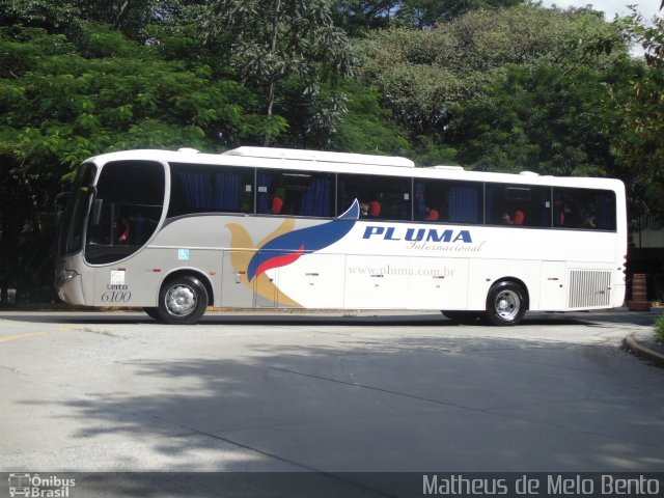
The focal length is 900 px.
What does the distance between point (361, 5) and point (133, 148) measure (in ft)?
86.8

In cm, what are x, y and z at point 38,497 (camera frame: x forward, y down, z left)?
(557, 154, 182)

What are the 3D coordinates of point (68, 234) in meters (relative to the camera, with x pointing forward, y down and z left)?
(17.91, -0.28, 5.23)

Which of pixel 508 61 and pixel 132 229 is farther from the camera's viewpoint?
pixel 508 61

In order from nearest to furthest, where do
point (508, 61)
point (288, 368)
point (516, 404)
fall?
point (516, 404) < point (288, 368) < point (508, 61)

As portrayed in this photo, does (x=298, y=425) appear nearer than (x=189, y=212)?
Yes

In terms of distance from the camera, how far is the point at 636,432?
809 cm

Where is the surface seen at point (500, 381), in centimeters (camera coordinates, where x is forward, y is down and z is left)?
(1089, 160, -204)

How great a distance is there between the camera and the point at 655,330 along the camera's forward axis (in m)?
15.5

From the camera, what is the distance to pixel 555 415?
8.77 meters

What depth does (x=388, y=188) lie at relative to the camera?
1931cm

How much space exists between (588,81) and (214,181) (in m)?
18.6

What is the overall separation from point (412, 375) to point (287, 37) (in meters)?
17.4

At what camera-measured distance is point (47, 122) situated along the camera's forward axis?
2273cm

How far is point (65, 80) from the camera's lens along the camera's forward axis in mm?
22703

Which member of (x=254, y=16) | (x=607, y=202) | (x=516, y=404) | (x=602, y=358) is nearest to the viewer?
(x=516, y=404)

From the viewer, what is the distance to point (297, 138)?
27469mm

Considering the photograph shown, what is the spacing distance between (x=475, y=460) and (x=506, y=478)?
551 mm

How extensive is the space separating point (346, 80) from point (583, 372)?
19.5m

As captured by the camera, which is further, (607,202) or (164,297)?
(607,202)

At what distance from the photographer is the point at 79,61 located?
2378 cm

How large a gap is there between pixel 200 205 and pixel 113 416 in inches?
404

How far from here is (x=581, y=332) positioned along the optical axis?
1855cm
